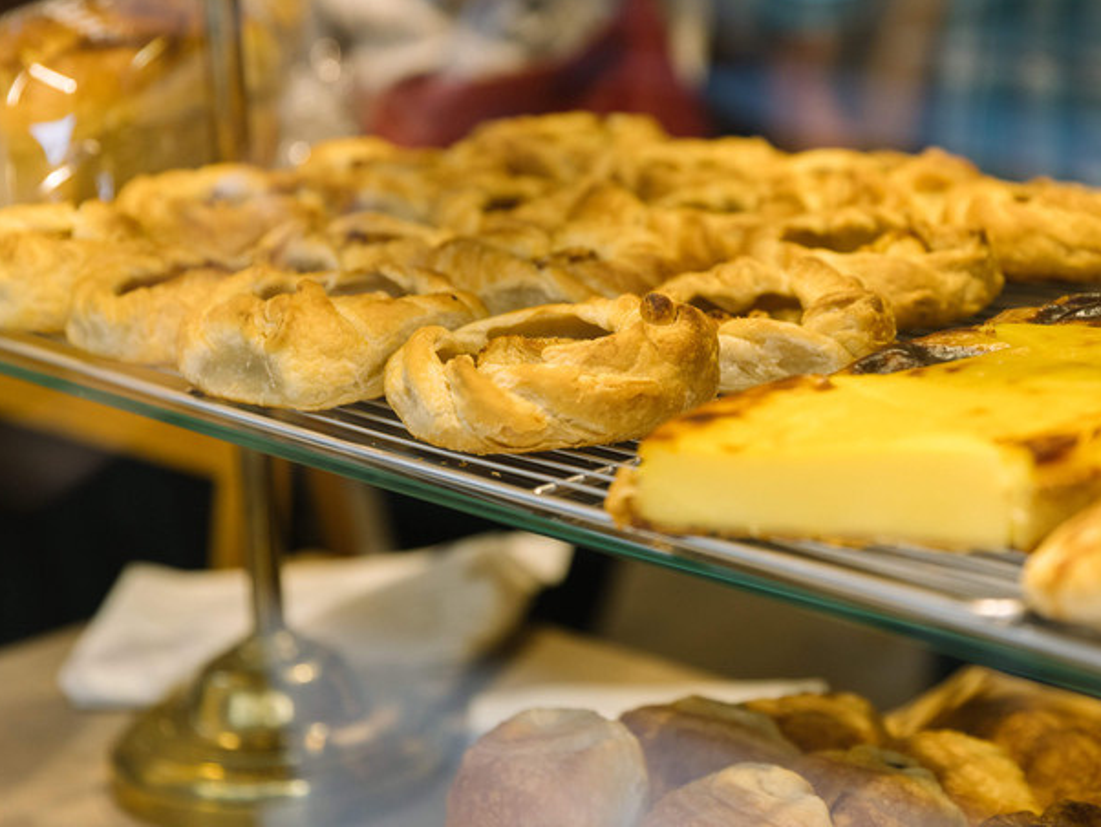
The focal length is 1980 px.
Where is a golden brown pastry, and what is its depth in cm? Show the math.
Pixel: (553, 375)
Edges: (388, 397), (714, 354)
Apparent span = sqrt((714 - 388)**2 + (397 - 354)**2) = 329 px
Physical span ~ 9.2 cm
Depth = focal length * physical span / apparent span = 1980 * 9.2 / 329 = 55.4 cm
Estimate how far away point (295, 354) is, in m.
0.582
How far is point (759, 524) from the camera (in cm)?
49.1
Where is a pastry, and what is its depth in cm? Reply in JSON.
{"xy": [981, 427], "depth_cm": 48.5}
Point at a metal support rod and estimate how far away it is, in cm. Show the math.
Pixel: (262, 542)
Edges: (255, 451), (269, 633)
Apparent span = sqrt((269 - 255)**2 + (633 - 451)**2) = 183 px
Physical span ~ 7.3 cm
Depth = focal length * physical span / apparent span = 1980 * 7.3 / 183 = 79.0 cm
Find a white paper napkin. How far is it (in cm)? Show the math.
Pixel: (319, 608)
Edges: (74, 648), (564, 575)
Apparent span = sqrt((564 - 74)**2 + (648 - 575)**2) = 495 px
Physical span ~ 22.1 cm
Depth = focal length * physical span / apparent span = 1980 * 22.1 / 495 = 88.4 cm
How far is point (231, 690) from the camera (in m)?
0.776
